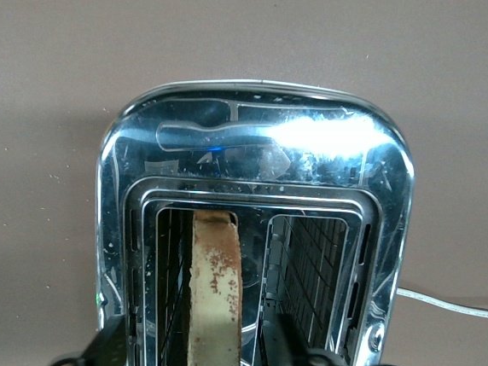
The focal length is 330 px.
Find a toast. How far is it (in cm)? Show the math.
Location: (214, 299)
Opposite edges: (190, 309), (242, 310)
Apparent size = √((242 - 190)² + (310 - 309)²) = 52 px
Physical size ≈ 1.9 cm
Depth = focal length × physical size / apparent size = 330 × 1.9 / 52 = 12.1 cm
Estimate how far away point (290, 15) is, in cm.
28.7
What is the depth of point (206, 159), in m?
0.141
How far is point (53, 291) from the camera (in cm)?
36.7
